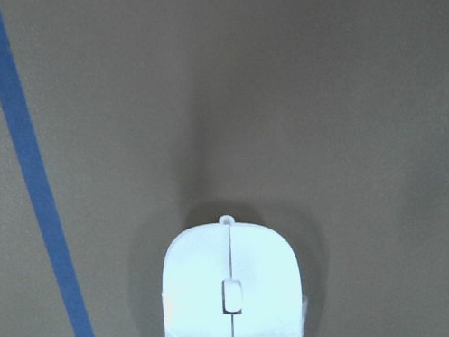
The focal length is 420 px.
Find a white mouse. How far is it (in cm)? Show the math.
Position in the image: (231, 276)
Edges: (163, 279), (300, 279)
Apparent size = 300 − 163 = 137 px
Real size ≈ 5.6 cm
Distance from the camera = focal length × real size ÷ apparent size = 420 × 5.6 ÷ 137 = 17.2 cm
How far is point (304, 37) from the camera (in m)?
0.149
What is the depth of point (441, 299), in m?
0.198
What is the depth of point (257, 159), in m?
0.171
